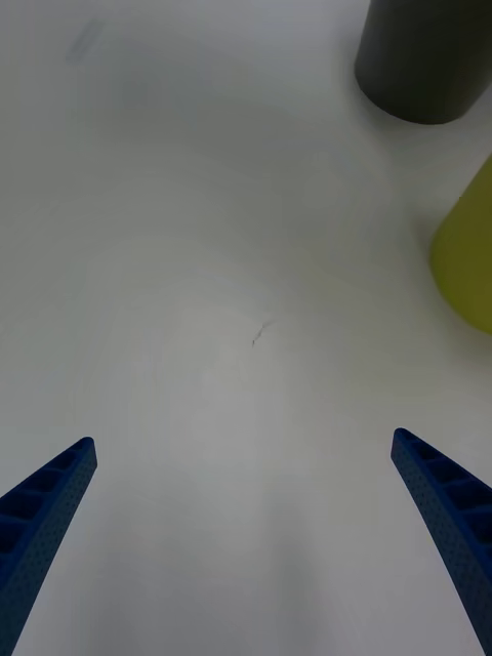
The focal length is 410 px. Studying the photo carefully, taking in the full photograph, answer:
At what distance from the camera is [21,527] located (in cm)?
10.9

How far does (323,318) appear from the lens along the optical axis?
0.374 meters

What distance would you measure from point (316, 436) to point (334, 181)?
276 mm

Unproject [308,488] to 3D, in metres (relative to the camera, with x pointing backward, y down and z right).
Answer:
(-0.313, 0.122, 0.052)

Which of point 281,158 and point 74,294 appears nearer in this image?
point 74,294

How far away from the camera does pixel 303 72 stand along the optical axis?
50.0cm

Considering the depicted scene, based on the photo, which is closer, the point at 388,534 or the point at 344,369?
the point at 388,534

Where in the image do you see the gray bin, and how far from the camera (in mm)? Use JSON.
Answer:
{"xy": [424, 55], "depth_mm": 420}

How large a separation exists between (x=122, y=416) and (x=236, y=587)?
14.8cm

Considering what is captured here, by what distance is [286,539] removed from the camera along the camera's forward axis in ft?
0.973

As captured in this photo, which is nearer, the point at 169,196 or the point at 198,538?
the point at 198,538

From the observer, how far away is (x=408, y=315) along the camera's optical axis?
0.388 m

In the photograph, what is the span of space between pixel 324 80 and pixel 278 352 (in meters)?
0.371

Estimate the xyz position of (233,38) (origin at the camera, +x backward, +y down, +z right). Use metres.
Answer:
(-0.504, -0.371, -0.011)

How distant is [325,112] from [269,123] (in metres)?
0.077

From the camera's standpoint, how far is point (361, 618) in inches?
11.14

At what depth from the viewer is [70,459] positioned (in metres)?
0.143

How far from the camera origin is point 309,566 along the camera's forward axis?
29.1 cm
